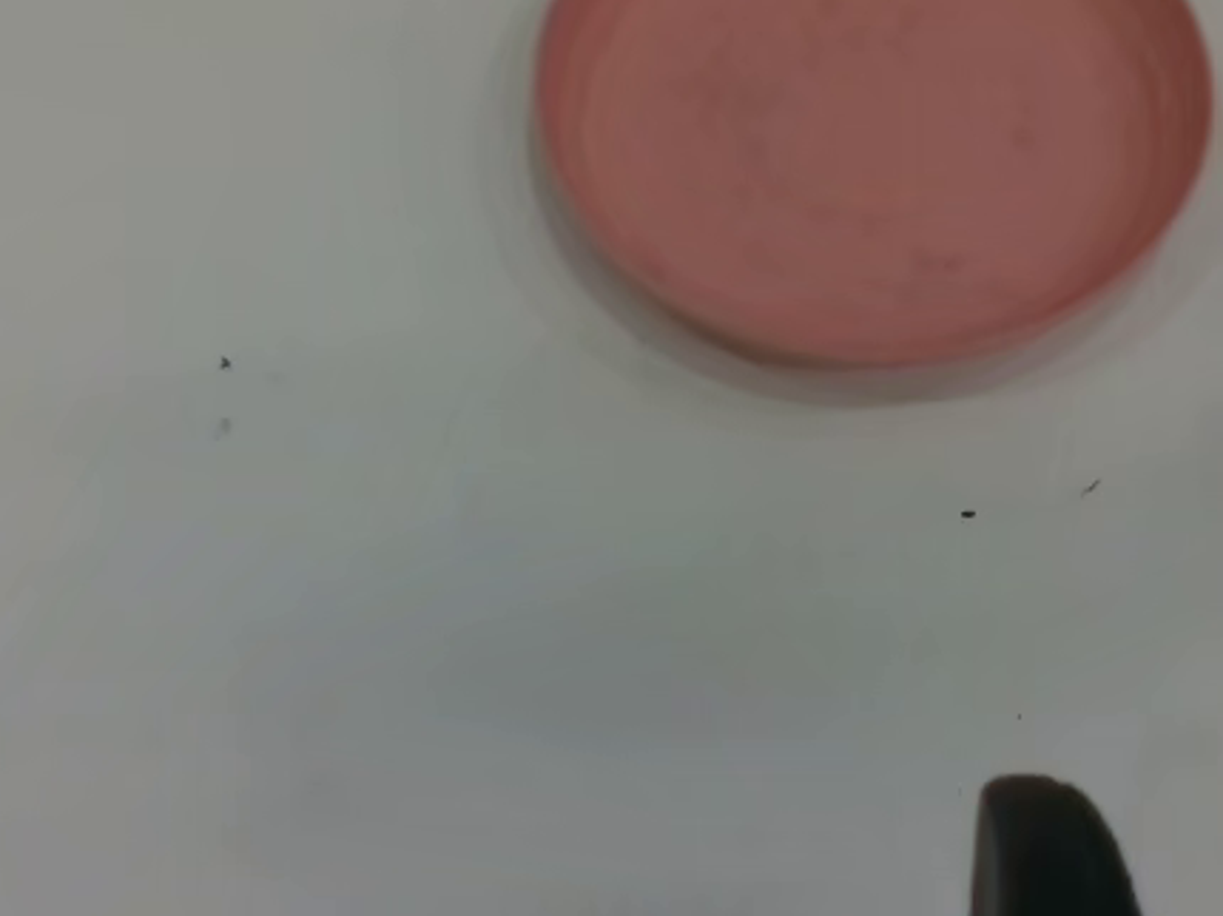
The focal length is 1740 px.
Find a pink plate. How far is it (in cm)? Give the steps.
Position in the image: (877, 86)
Endpoints: (536, 96), (1210, 96)
Size in the image = 1210 - 536 = 674 px
Actual size ≈ 19.4 cm
Depth = focal length × actual size / size in the image = 1740 × 19.4 / 674 = 50.1 cm
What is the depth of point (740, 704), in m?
0.442
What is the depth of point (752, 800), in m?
0.431
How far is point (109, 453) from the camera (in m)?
0.477
